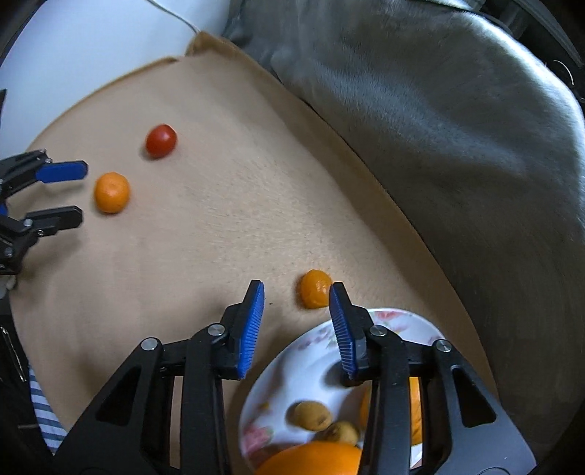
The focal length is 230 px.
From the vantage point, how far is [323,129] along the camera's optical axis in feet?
0.682

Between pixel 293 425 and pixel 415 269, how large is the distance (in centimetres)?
16.2

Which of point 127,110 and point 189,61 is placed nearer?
point 127,110

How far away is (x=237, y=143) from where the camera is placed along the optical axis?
0.200 metres

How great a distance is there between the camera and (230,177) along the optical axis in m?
0.187

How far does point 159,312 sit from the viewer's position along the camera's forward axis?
5.45 inches

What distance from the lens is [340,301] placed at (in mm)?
99

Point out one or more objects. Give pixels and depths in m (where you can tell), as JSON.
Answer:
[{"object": "grey blanket", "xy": [456, 109], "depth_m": 0.098}, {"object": "small mandarin", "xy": [315, 288], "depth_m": 0.150}, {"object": "big orange", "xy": [314, 458]}, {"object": "plate", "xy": [314, 350], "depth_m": 0.130}]

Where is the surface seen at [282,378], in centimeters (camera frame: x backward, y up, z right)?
(-12.0, -9.3, -0.7)

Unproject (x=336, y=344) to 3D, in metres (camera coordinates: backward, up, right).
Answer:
(-0.137, -0.076, 0.029)

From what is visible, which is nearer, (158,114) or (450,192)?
(450,192)

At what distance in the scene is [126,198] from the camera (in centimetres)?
15.4

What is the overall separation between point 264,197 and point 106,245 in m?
0.149

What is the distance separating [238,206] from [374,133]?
0.404 ft

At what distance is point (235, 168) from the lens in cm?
19.0

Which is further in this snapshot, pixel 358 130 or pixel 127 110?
pixel 127 110

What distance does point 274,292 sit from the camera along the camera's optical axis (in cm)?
16.0

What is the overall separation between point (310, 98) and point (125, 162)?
198 mm
